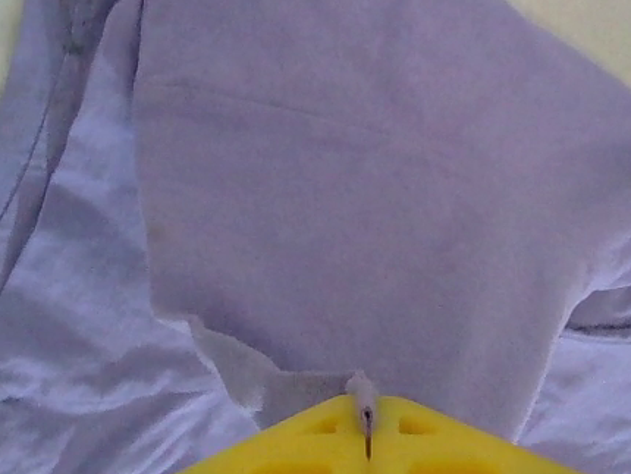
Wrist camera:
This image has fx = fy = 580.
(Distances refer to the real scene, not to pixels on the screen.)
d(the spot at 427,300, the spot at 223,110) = 124 millimeters
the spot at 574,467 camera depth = 382 millimeters
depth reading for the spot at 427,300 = 265 millimeters
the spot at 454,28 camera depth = 250 millimeters
